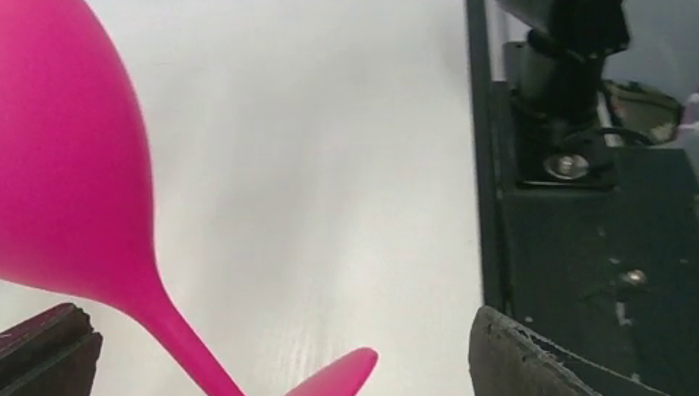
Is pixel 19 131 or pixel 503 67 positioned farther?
pixel 503 67

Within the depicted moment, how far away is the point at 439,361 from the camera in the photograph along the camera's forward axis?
1.224 feet

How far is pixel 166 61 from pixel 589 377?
609mm

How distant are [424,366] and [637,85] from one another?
34.0cm

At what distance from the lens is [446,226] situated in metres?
0.455

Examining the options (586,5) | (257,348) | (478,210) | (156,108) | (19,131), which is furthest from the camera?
(156,108)

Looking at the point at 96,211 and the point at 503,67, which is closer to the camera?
the point at 96,211

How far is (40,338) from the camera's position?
0.114 m

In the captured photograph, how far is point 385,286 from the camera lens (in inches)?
16.38

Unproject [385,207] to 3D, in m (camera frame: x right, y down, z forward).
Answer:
(0.025, 0.008, 0.471)

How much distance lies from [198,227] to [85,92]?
32.0 cm

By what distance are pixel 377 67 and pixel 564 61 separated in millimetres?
187

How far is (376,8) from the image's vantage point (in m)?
0.700

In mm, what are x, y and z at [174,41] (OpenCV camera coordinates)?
(-187, -165, 670)

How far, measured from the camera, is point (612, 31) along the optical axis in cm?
44.8

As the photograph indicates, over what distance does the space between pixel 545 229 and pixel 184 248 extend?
25.4cm

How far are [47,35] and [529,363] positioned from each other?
0.418 ft

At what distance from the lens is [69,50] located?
5.87 inches

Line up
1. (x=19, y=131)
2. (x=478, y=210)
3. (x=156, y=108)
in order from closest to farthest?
(x=19, y=131) < (x=478, y=210) < (x=156, y=108)

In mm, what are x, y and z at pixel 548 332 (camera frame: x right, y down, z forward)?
(118, 81, 383)

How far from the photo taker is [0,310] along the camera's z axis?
0.410m

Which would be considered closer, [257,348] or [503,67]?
[257,348]

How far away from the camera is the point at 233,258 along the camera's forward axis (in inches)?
17.24
